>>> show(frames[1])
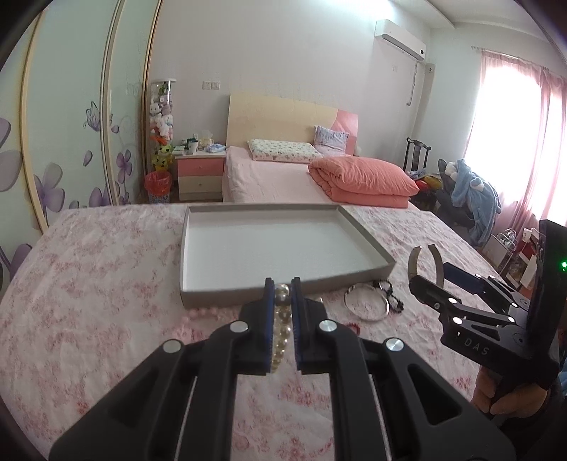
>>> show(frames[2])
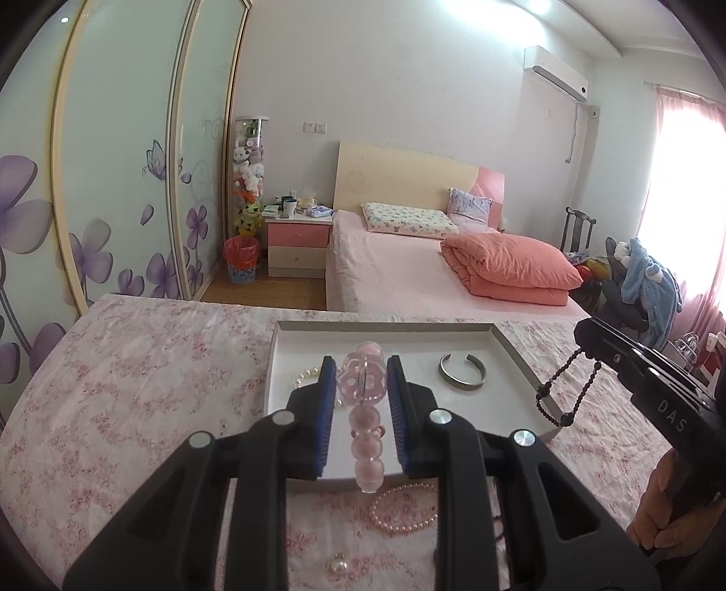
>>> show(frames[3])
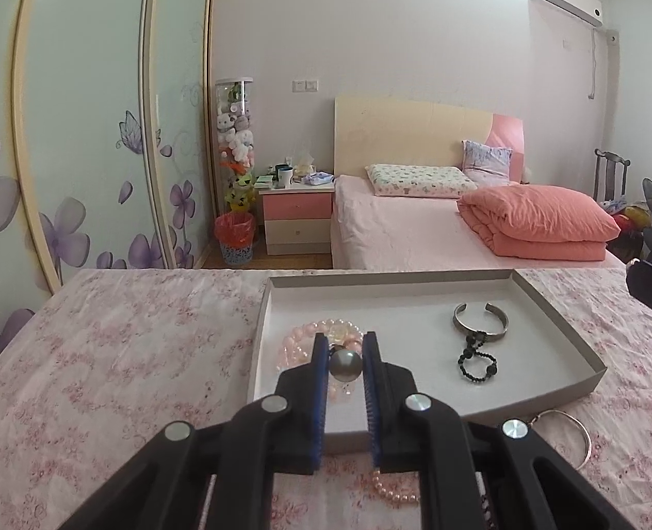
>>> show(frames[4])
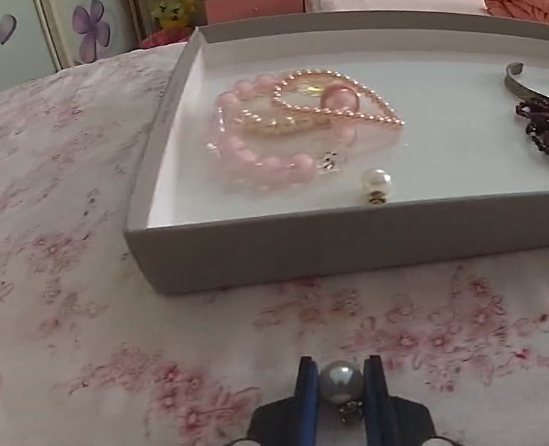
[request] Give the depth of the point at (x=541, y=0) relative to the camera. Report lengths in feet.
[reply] 3.0 feet
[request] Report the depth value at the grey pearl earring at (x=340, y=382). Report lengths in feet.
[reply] 0.4 feet
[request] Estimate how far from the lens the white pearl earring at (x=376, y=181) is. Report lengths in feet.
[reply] 0.6 feet
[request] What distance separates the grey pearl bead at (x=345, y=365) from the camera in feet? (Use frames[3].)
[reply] 0.4 feet
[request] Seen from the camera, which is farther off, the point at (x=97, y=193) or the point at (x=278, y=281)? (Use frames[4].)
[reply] The point at (x=97, y=193)
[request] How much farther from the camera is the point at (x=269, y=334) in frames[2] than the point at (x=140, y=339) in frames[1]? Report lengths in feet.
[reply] 0.6 feet
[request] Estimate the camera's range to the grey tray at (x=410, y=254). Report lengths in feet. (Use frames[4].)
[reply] 0.5 feet
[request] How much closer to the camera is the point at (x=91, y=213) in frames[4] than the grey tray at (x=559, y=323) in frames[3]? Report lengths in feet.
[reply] 0.3 feet
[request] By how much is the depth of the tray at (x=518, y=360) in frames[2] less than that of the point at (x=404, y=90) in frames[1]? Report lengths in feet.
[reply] 6.1 feet
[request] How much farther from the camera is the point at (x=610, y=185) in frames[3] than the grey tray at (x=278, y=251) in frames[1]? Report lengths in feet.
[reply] 4.6 feet
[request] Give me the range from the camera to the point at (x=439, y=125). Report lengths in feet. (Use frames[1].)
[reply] 7.1 feet
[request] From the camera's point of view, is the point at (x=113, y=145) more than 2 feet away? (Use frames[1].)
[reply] Yes
